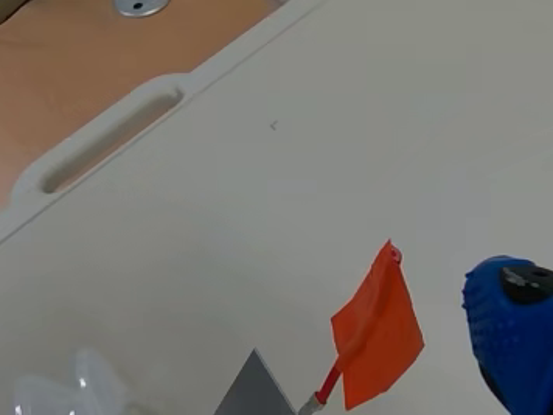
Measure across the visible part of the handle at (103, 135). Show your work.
Actual size ≈ 13.5 cm
Endpoints: (14, 203), (185, 74)
Size in pixels = sqrt((185 - 14)^2 + (203 - 74)^2) = 214 px
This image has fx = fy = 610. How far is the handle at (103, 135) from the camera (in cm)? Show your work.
Depth = focal length * actual size / size in pixels = 610 * 13.5 / 214 = 38.5 cm
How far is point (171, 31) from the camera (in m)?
0.745
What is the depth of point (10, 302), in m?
0.319
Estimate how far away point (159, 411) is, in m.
0.285
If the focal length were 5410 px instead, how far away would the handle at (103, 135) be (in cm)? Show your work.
Depth = focal length * actual size / size in pixels = 5410 * 13.5 / 214 = 341.3 cm
